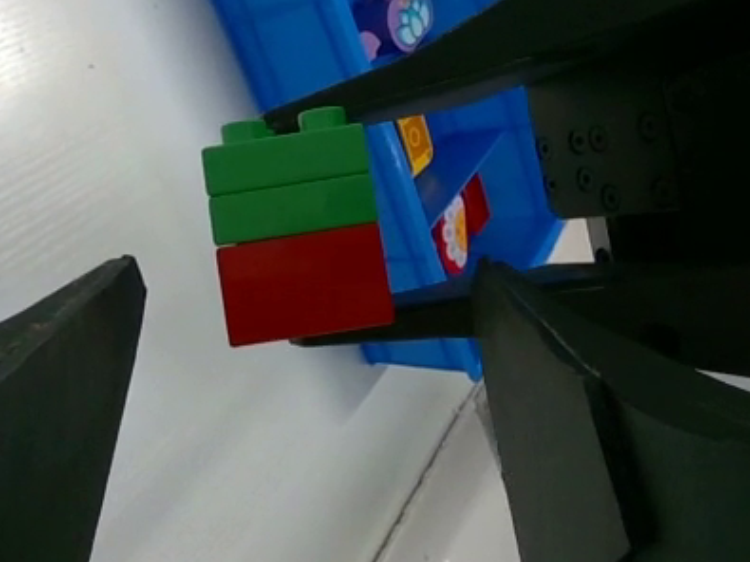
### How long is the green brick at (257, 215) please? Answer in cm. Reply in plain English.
Probably 3.1 cm.

